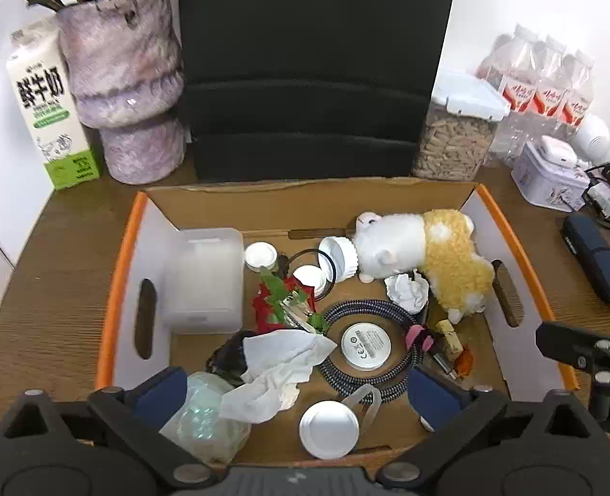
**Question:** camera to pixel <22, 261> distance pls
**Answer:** 12.8in

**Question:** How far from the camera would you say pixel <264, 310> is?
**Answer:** 10.1in

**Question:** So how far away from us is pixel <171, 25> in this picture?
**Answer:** 12.0in

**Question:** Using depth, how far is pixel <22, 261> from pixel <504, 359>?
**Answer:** 20.5in

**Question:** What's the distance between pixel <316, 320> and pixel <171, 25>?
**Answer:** 12.9in

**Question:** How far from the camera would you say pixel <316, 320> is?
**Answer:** 10.4in

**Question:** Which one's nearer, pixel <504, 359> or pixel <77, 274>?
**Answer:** pixel <504, 359>

